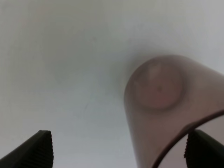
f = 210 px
Q1. After a 10 centimetres push forward along its pointing axis, is the end effector still shy of the cup seen at column 165, row 105? Return a boolean.
A1. false

Q2. Would lining up on the cup seen at column 165, row 105 mean heading right? Return a boolean.
A2. true

